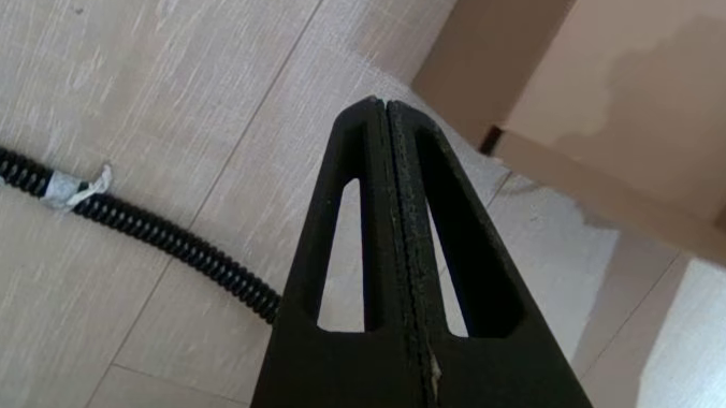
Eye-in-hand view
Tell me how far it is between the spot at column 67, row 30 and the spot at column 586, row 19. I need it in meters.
They're about 0.350 m apart.

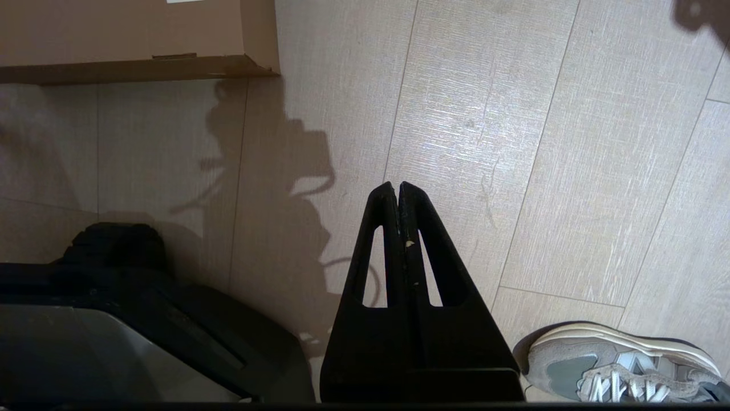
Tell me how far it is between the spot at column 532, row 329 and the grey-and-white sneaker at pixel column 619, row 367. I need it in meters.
They're about 0.127 m apart.

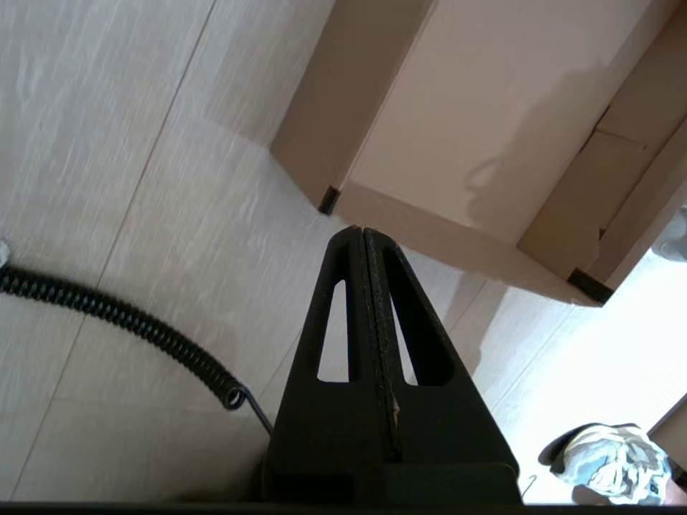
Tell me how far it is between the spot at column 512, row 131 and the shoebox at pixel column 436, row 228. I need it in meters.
They're about 0.129 m apart.

